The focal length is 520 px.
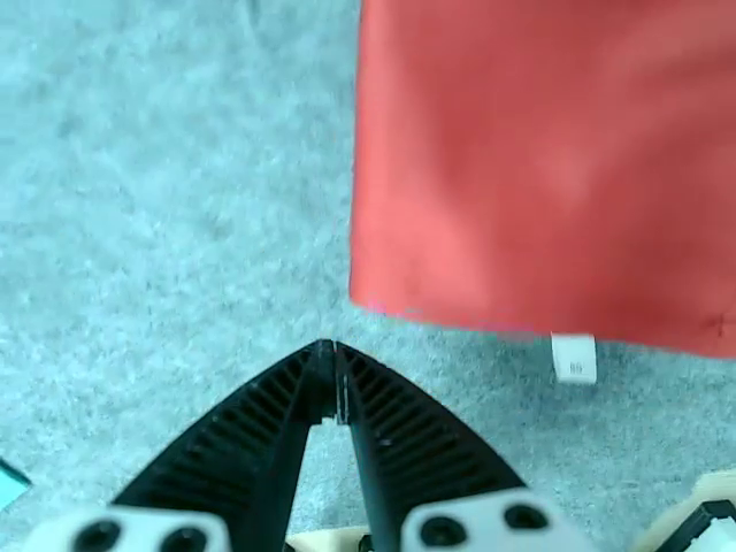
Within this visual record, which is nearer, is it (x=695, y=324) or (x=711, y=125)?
(x=711, y=125)

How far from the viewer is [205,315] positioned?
0.221 metres

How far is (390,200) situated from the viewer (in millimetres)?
196

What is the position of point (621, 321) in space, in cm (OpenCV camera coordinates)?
(11.0, 2.1, 21.6)

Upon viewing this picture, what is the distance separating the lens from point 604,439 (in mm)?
249

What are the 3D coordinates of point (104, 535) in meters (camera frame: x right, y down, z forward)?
(-0.034, 0.037, 0.072)

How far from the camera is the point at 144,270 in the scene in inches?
8.34

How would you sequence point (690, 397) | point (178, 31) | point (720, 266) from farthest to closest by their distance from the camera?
point (690, 397) > point (720, 266) > point (178, 31)

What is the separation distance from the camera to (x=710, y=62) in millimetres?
174

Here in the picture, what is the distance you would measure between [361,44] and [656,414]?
0.208 meters

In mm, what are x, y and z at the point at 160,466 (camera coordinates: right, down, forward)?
(-33, 33, 88)

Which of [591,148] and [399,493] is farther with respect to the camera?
[591,148]

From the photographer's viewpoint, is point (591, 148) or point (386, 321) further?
point (386, 321)

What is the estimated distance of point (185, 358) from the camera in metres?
0.230

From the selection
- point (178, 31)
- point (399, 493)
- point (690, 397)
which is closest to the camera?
point (399, 493)

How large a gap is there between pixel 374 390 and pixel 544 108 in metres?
0.123

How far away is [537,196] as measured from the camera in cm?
19.4

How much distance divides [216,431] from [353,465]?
17.1 centimetres

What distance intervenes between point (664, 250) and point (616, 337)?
0.135ft

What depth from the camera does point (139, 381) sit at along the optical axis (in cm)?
23.5

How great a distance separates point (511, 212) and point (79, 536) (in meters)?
0.168

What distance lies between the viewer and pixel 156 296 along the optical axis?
0.217 metres
